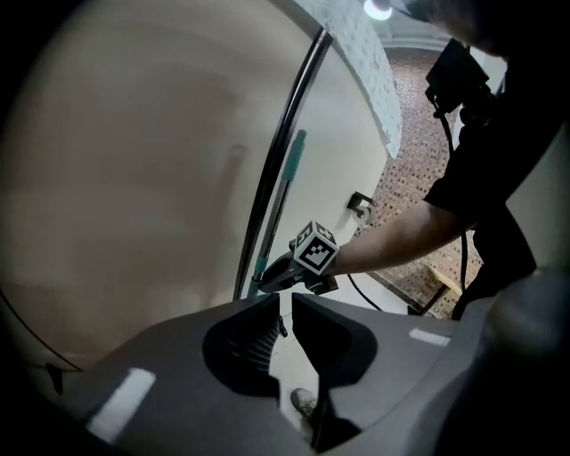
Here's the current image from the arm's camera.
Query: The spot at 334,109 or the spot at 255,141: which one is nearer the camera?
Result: spot at 255,141
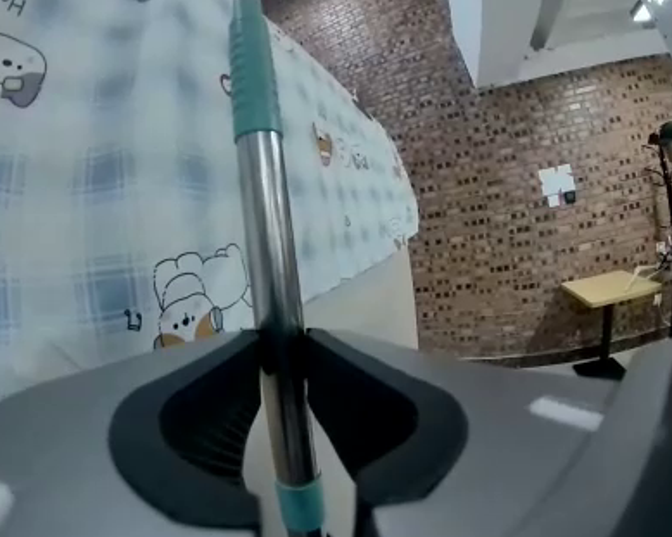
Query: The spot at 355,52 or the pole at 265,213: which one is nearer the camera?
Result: pole at 265,213
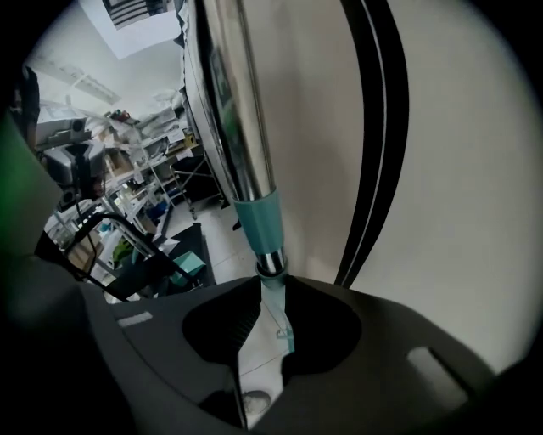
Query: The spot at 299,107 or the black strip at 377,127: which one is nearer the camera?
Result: black strip at 377,127
